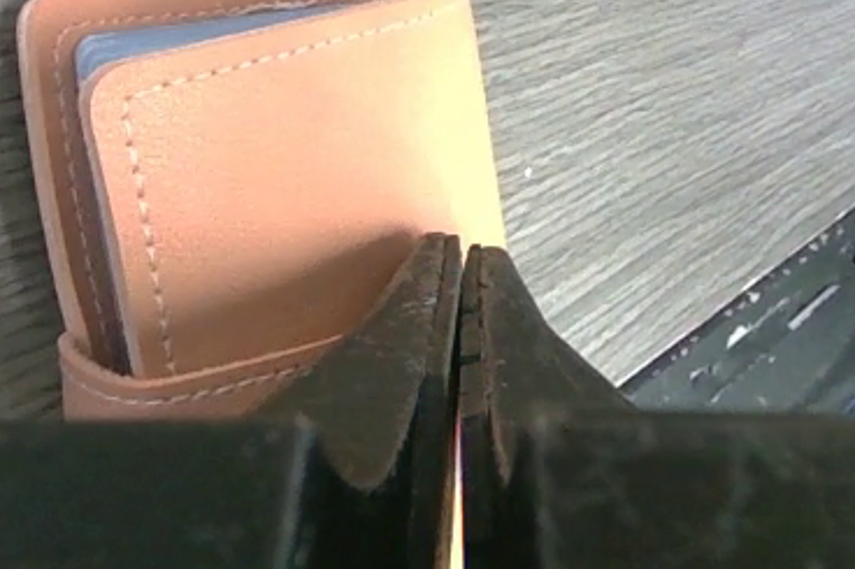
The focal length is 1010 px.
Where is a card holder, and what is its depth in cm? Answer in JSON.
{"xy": [261, 147], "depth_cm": 12.2}
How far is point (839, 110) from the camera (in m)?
0.331
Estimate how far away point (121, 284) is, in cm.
11.3
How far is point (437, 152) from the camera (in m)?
0.145
